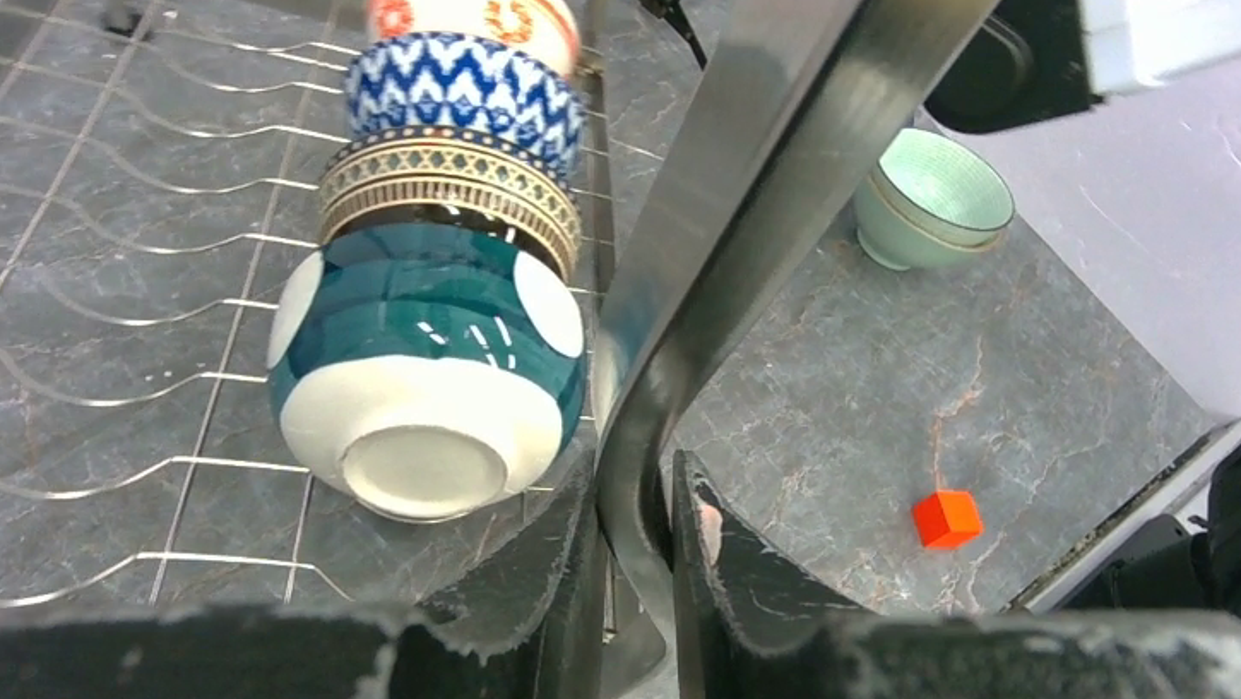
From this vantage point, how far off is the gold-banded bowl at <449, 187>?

0.230 m or so.

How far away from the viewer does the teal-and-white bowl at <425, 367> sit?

Its depth is about 0.204 m.

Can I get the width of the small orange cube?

About 0.036 m across.

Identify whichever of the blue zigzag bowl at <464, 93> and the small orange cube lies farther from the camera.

It would be the small orange cube.

